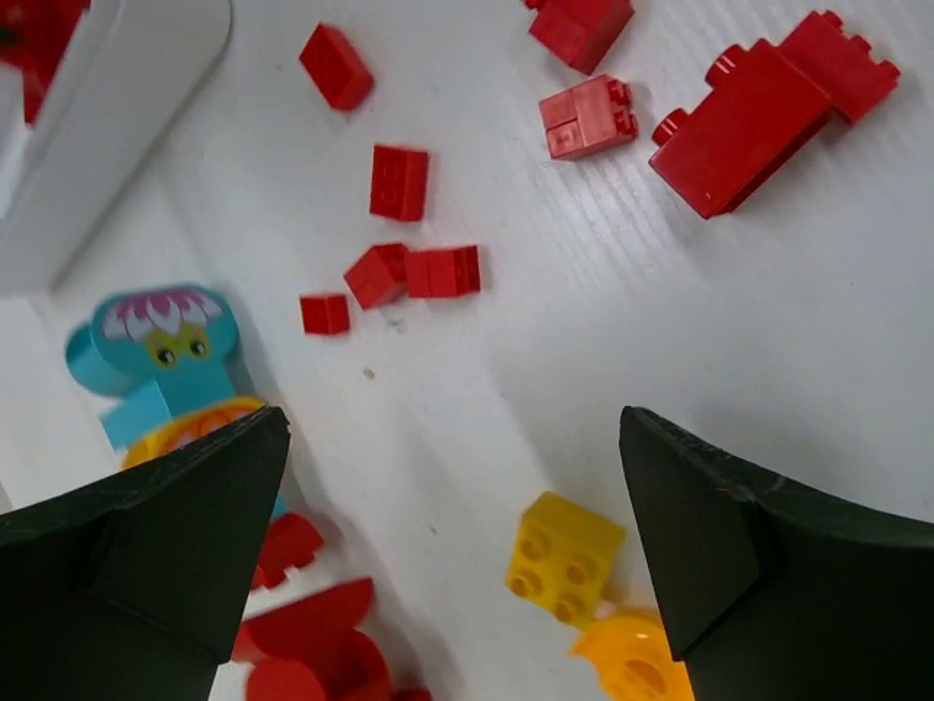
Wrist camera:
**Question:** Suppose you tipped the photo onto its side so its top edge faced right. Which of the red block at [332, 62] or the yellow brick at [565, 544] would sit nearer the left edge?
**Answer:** the yellow brick

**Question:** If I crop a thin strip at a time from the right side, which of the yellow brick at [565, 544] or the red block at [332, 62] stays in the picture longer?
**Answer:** the red block

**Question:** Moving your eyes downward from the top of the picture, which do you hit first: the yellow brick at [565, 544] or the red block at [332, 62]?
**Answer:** the red block

